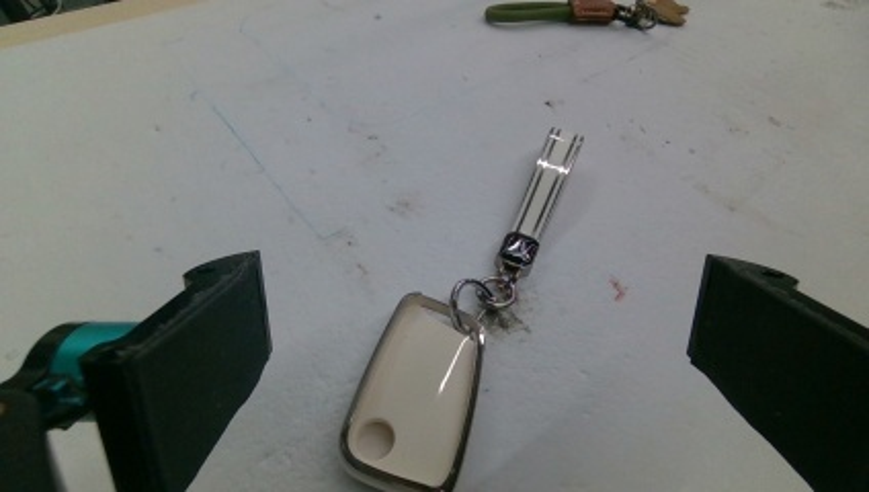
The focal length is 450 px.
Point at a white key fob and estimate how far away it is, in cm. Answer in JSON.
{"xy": [406, 431], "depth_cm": 14.4}
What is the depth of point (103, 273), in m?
0.19
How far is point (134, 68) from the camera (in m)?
0.28
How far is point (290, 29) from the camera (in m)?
0.32
